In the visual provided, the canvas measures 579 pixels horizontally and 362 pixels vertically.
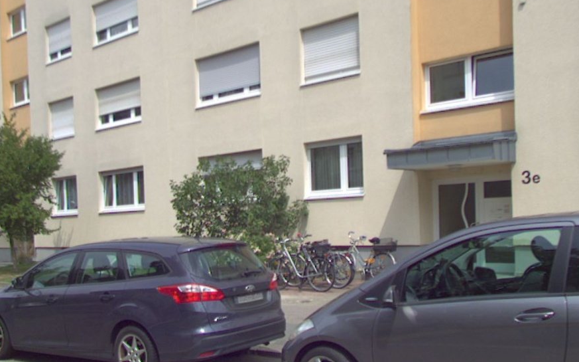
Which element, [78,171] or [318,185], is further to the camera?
[78,171]

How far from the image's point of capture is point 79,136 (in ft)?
74.9

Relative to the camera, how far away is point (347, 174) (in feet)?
52.8

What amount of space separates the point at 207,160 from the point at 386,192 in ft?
19.6

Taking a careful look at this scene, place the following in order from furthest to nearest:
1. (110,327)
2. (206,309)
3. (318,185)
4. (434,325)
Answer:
1. (318,185)
2. (110,327)
3. (206,309)
4. (434,325)

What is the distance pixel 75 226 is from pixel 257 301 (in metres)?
17.6

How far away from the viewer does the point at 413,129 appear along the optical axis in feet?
48.8

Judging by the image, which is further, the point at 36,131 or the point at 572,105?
the point at 36,131

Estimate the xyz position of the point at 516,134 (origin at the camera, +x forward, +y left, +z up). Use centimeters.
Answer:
(1371, -443, 86)

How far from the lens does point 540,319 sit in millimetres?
4327

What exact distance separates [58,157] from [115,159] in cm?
195

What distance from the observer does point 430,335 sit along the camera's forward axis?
470 centimetres

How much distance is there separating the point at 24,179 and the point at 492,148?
13646mm

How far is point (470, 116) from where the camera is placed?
567 inches

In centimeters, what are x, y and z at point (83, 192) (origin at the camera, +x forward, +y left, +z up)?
(2262, 723, -39)

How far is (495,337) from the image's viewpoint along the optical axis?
14.6 feet

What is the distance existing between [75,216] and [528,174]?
50.9 feet

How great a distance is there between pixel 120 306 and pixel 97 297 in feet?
1.02

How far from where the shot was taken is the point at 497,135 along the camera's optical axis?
13944 mm

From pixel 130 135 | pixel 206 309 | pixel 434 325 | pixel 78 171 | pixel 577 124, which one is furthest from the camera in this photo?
pixel 78 171

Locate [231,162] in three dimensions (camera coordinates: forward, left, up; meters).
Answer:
(15.90, 1.42, 0.42)

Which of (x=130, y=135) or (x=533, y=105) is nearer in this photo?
(x=533, y=105)

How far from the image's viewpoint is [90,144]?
73.4 ft
